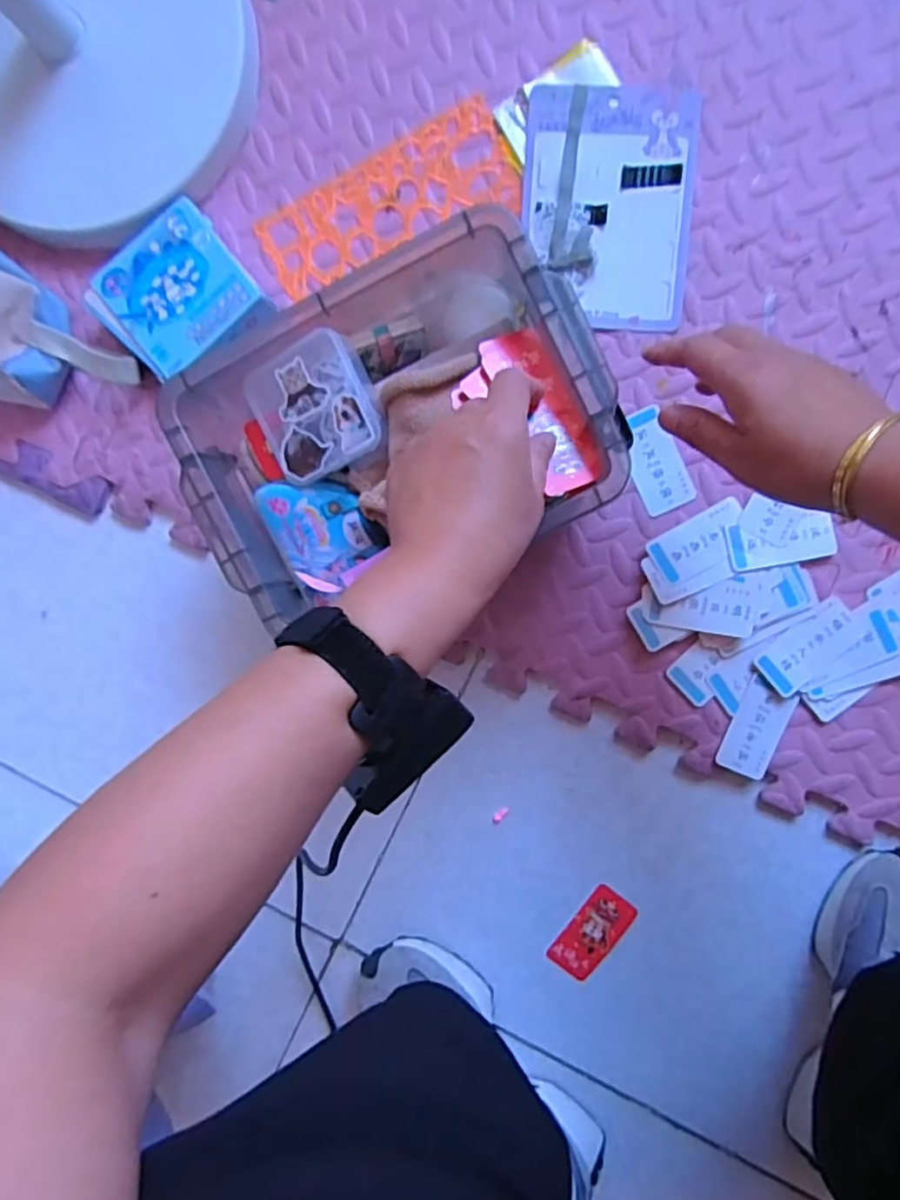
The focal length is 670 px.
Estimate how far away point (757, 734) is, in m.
0.522
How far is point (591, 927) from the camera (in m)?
0.558
